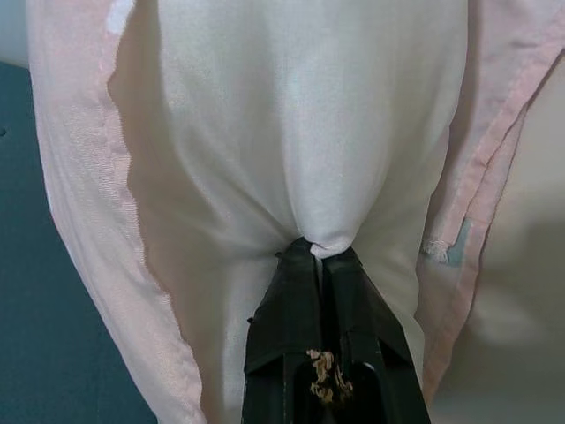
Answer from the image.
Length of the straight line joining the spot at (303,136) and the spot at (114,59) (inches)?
1.6 in
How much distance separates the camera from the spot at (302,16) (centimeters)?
6.9 cm
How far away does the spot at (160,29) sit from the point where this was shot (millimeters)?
69 mm
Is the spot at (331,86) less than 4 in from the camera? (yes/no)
yes
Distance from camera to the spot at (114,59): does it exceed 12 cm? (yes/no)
no
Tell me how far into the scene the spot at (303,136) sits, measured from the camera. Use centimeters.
7.8 cm
